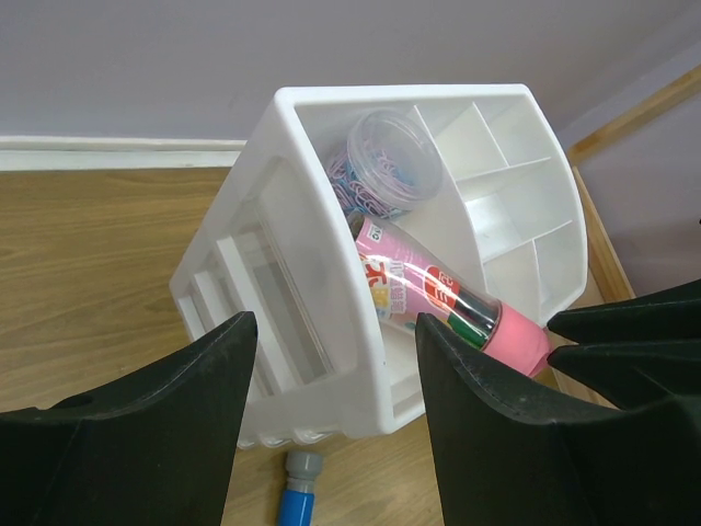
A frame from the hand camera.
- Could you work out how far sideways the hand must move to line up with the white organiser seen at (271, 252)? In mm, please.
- 41 millimeters left
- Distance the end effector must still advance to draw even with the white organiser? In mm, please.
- 83 millimeters
